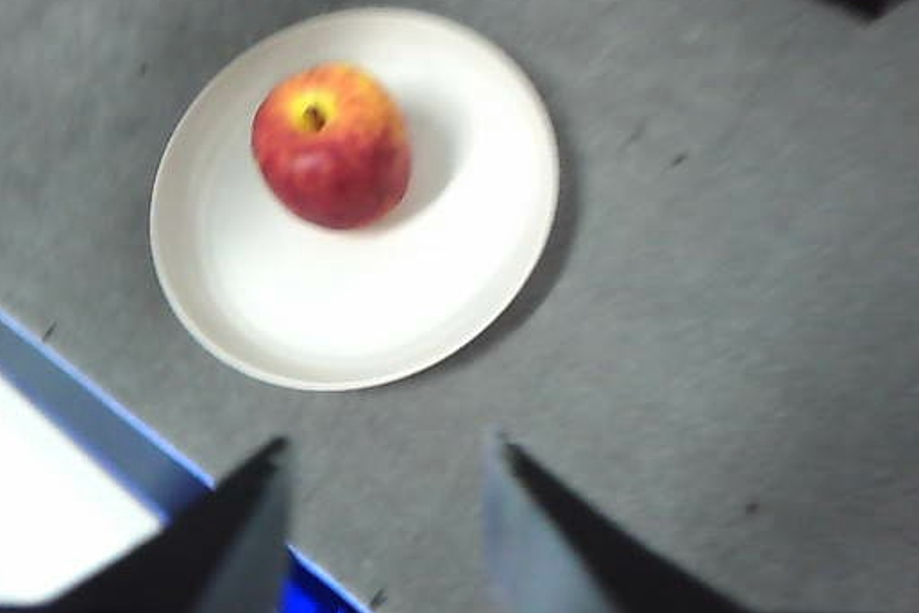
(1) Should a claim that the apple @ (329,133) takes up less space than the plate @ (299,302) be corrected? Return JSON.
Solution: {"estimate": "no"}
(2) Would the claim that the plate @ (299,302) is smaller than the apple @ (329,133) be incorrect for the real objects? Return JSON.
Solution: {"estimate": "yes"}
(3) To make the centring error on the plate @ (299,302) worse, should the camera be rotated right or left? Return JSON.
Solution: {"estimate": "right"}
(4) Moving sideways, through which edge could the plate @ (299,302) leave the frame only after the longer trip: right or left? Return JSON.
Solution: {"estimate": "right"}
